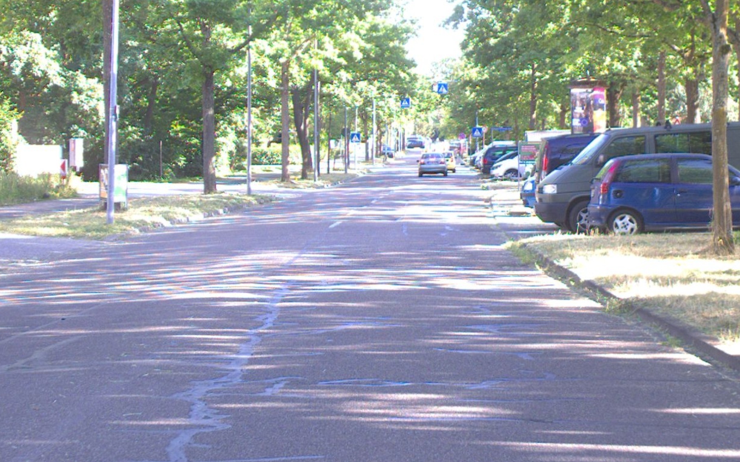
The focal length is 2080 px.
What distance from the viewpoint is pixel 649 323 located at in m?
18.9

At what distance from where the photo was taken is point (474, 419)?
11.9 meters

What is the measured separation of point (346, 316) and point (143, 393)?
6.52m

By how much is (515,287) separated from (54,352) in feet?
28.0

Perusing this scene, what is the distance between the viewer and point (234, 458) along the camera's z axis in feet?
33.8

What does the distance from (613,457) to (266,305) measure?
421 inches

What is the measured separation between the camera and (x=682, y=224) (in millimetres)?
33908

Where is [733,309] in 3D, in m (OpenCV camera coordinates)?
(3.29, 0.71, 18.82)

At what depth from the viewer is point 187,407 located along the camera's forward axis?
12387 millimetres

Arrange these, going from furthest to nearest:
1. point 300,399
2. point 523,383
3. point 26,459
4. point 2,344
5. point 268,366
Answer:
point 2,344
point 268,366
point 523,383
point 300,399
point 26,459

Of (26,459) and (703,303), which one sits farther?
(703,303)

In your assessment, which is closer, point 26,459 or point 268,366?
point 26,459

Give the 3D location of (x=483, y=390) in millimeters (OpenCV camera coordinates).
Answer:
(731, 1024, 13400)

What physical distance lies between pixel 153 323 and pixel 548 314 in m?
3.82

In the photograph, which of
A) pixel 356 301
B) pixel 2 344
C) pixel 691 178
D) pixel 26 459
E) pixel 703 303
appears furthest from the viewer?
pixel 691 178

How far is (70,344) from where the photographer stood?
1708cm

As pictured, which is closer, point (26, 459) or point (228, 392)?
point (26, 459)

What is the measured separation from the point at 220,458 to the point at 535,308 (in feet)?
35.1

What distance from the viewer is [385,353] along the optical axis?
15831 millimetres

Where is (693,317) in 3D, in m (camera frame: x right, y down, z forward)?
(2.88, 0.77, 18.55)

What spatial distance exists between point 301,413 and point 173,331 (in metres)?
6.01

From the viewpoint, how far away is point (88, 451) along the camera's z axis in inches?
415

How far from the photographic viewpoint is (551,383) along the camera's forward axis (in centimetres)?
1389
